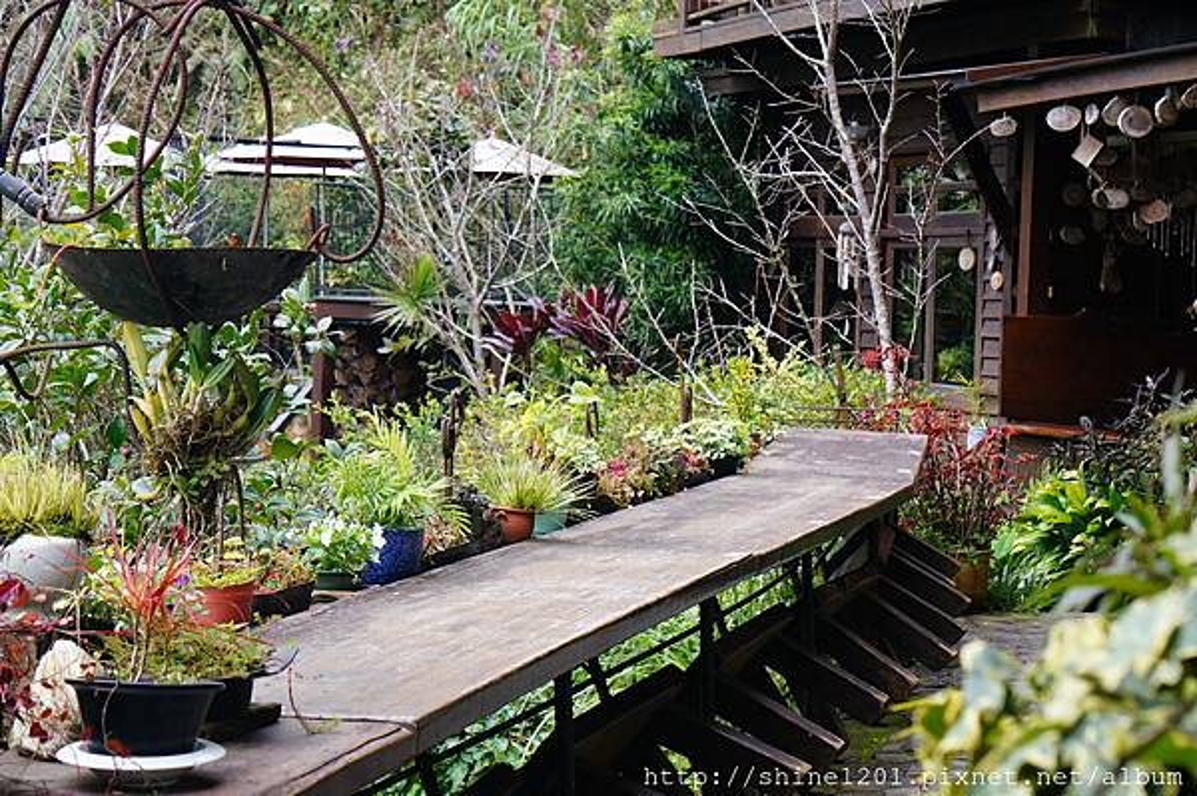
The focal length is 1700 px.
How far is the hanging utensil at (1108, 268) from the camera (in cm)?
1189.1
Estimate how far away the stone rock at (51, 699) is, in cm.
263.9
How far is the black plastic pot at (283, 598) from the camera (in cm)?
395.1
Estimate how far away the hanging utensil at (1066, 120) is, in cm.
1052.3
